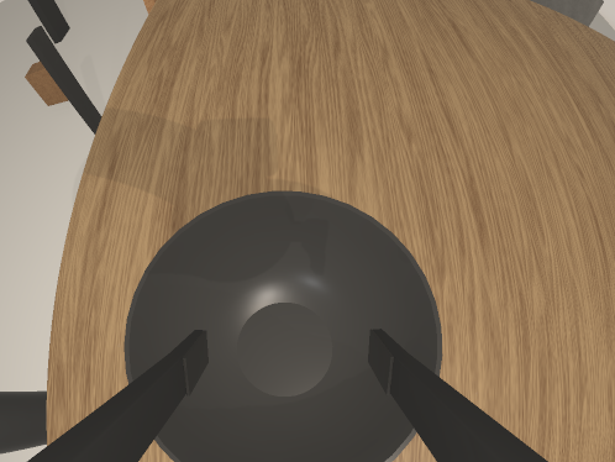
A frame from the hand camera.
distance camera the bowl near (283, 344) 22.4cm.
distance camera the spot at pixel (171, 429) 14.9cm.
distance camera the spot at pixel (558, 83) 37.2cm.
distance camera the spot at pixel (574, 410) 20.7cm.
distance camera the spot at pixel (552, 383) 21.8cm.
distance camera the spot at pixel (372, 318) 21.5cm.
